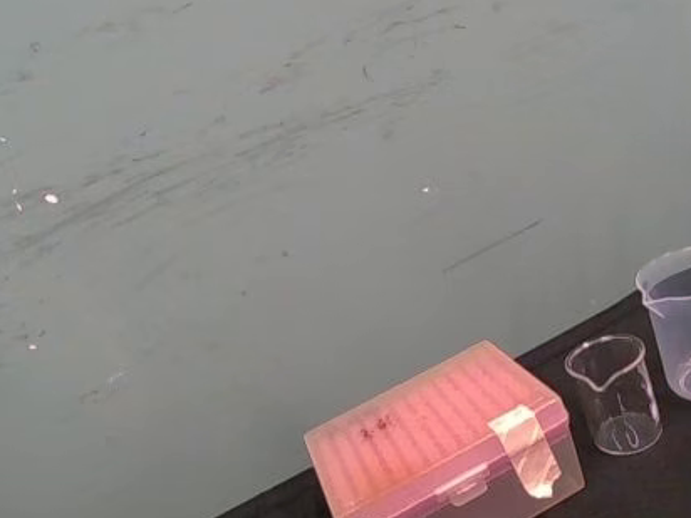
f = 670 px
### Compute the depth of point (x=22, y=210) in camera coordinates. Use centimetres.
60.8 cm

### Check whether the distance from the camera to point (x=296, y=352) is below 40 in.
yes

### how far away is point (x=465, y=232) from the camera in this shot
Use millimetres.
691 mm

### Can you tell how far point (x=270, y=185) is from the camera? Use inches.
25.2 in

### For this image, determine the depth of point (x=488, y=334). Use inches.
27.8 in

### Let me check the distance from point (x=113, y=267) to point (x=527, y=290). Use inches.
16.6 in

